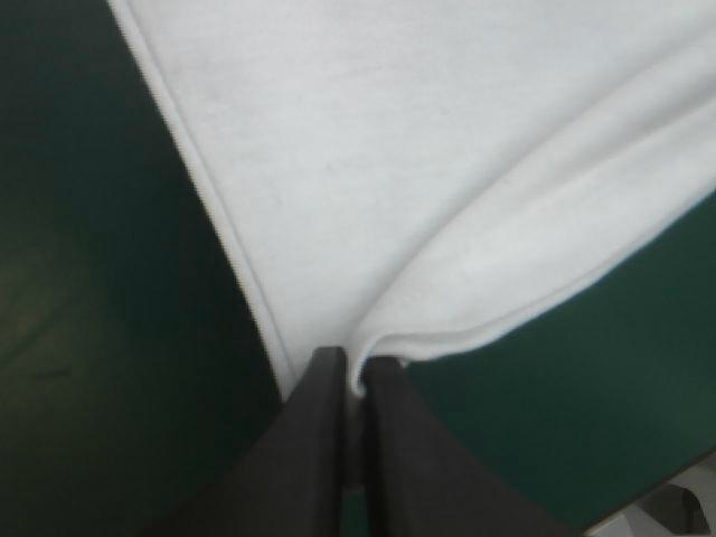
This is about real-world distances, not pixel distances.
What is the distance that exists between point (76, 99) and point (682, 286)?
17.8 centimetres

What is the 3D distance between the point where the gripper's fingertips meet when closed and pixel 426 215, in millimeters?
53

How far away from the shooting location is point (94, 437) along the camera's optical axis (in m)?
0.14

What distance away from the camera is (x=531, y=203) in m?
0.16

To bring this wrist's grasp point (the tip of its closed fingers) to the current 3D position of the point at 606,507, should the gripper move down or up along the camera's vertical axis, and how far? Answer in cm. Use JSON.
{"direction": "down", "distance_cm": 5.4}

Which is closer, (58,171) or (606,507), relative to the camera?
(58,171)

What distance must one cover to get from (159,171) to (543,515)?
112 mm

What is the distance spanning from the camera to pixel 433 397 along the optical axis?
160 millimetres

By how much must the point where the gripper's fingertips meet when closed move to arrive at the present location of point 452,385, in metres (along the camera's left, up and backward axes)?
(-0.027, -0.010, -0.041)

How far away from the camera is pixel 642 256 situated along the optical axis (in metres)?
0.17

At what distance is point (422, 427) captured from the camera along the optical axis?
84mm

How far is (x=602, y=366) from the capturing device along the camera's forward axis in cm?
17.1

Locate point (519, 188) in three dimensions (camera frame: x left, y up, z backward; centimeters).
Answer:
(-4.7, 1.5, -15.6)

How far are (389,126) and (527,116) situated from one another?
0.136 feet

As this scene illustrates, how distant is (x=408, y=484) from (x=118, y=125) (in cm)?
10.8

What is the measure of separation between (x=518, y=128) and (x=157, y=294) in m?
0.11

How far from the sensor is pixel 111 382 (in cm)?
14.3

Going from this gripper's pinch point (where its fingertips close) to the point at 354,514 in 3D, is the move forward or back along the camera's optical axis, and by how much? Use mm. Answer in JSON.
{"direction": "forward", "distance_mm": 33}

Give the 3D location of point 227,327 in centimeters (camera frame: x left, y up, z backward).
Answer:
(3.3, -2.3, -14.6)

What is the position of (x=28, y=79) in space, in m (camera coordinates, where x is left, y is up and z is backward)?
(0.075, 0.037, -0.129)

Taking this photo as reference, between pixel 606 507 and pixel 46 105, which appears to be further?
pixel 606 507

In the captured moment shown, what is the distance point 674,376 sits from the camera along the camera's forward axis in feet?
0.58

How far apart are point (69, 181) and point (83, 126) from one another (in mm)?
14

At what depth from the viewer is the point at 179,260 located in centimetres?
14.1

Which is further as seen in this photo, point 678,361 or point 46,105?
point 678,361
